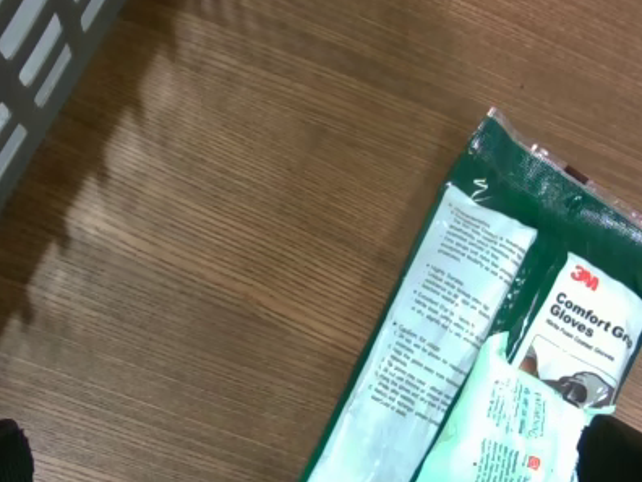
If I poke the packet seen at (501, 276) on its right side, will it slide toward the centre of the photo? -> yes
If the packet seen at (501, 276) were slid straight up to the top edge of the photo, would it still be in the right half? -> yes
